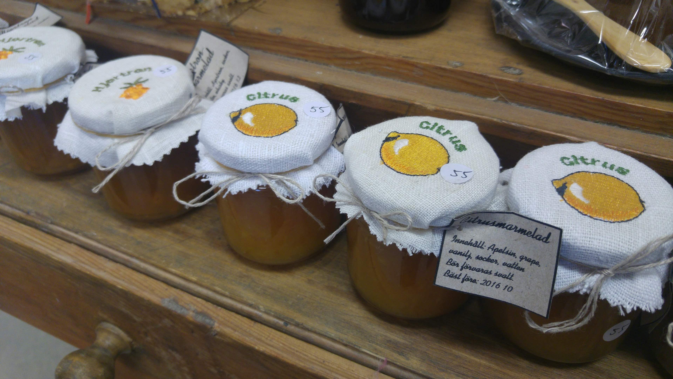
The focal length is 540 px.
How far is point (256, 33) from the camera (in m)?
0.40
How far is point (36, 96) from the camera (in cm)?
38.4
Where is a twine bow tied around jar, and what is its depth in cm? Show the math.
Pixel: (241, 176)
Edge pixels: (173, 184), (319, 195)
Span in pixels = √((319 − 173)² + (195 − 184)²) = 146 px
True span ≈ 8.4 cm
Distance = focal length × true span ÷ span in pixels = 540 × 8.4 ÷ 146 = 31.1 cm
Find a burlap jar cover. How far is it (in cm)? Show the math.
Pixel: (416, 179)
Edge pixels: (334, 195), (499, 165)
Span in pixels = √((499 − 334)² + (195 − 165)²) = 168 px
True span ≈ 8.6 cm
Distance = focal length × true span ÷ span in pixels = 540 × 8.6 ÷ 168 = 27.6 cm
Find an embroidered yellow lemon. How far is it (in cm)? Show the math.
Pixel: (600, 196)
Edge pixels: (552, 181), (644, 210)
Span in pixels = √((644 − 552)² + (210 − 181)²) = 96 px
True span ≈ 4.8 cm
Distance = focal length × true span ÷ span in pixels = 540 × 4.8 ÷ 96 = 27.0 cm
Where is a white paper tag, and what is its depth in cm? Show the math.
Pixel: (500, 258)
Edge pixels: (441, 246), (554, 270)
Span in pixels = √((554 − 441)² + (270 − 246)²) = 116 px
True span ≈ 5.8 cm
Distance = focal length × true span ÷ span in pixels = 540 × 5.8 ÷ 116 = 27.0 cm
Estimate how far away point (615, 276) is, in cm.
25.7
